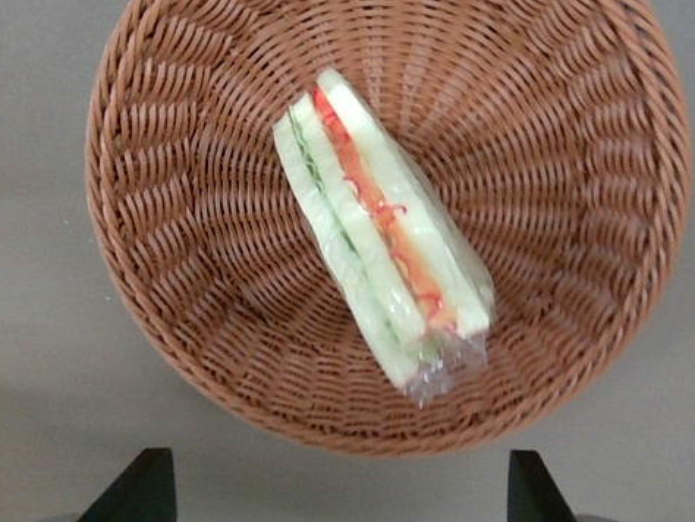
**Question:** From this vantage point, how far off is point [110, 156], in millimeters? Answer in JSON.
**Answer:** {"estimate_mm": 281}

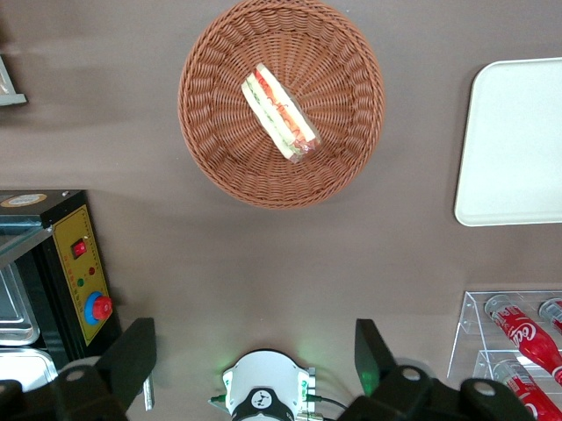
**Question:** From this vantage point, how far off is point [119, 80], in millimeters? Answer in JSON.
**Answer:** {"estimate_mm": 521}

